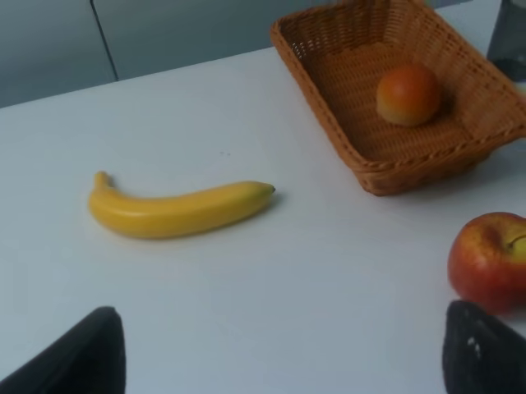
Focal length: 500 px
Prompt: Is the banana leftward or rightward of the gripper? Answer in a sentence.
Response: Relative to the gripper, the banana is on the left.

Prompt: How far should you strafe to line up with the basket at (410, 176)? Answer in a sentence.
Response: The lateral offset of the basket from the gripper fingertips is 131 mm to the right.

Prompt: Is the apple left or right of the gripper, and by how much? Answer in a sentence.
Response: Relative to the jaws, the side-to-side position of the apple is 166 mm to the right.

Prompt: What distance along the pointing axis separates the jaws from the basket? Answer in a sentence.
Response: The axial distance from the jaws to the basket is 333 mm.

